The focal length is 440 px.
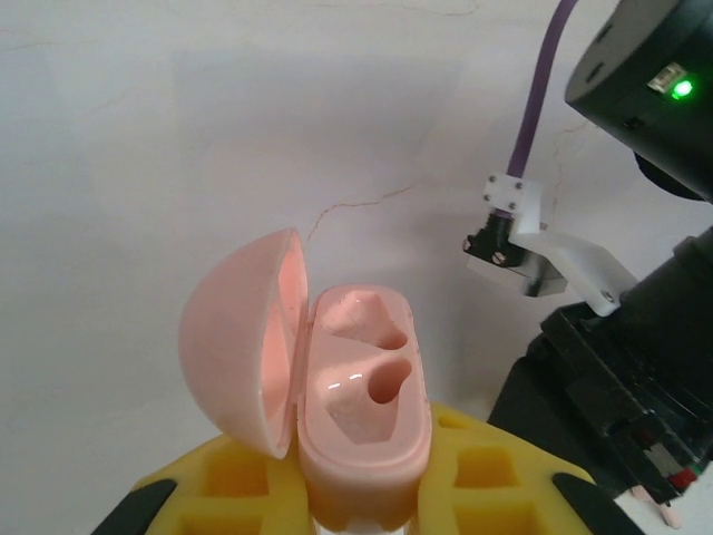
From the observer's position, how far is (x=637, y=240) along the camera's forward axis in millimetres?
348

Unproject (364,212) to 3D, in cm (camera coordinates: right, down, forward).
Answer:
(0.5, -3.6, 28.9)

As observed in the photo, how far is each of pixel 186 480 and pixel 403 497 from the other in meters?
0.032

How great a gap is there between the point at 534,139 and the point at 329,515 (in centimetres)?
38.0

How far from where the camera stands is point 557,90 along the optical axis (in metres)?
0.425

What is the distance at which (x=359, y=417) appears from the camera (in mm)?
71

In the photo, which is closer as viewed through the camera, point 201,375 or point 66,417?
point 201,375

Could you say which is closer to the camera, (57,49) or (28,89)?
(28,89)

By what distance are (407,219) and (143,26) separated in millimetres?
244

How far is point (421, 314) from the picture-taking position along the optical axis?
0.262m

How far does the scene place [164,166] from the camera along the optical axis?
26.7 centimetres

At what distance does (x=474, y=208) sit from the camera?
317 millimetres

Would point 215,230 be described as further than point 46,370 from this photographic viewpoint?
Yes

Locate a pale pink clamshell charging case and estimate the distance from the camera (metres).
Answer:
(362, 402), 0.073 metres

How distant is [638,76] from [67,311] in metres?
0.246

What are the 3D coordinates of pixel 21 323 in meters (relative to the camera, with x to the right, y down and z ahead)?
(-0.158, 0.027, 0.204)

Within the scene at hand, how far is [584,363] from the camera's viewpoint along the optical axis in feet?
0.495

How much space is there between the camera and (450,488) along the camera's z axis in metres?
0.060
